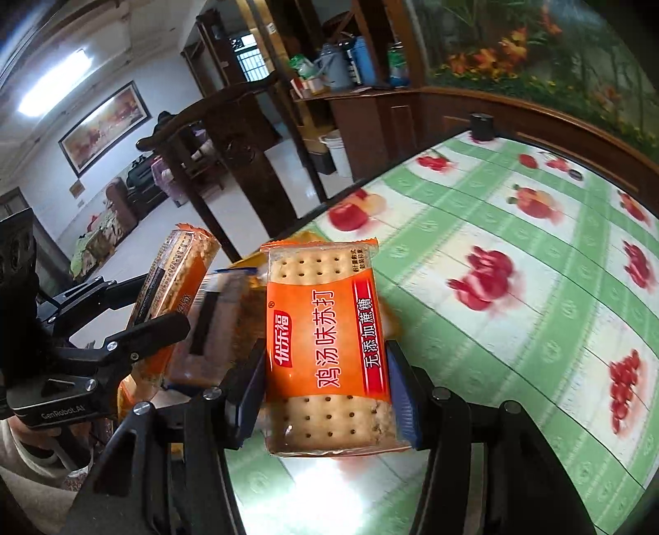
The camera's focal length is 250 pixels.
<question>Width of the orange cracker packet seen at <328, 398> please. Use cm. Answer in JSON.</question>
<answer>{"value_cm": 5.2}</answer>
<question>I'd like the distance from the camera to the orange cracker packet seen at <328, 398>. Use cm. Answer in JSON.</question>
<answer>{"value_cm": 9.7}</answer>
